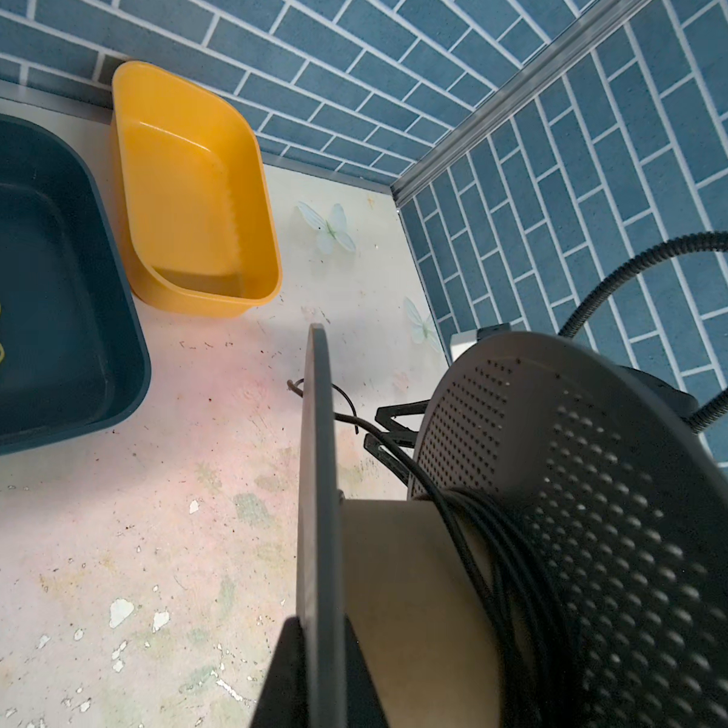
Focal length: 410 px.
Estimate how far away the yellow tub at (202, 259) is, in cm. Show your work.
Physical span ≈ 15.8 cm
Edge pixels: (123, 191), (265, 186)
Apparent span = √((265 − 123)² + (191 − 186)²) = 142 px
Depth = focal length × physical span / apparent span = 410 × 15.8 / 142 = 45.6 cm
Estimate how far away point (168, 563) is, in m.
0.38
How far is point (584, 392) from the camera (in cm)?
9.7
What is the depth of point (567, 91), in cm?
62.3
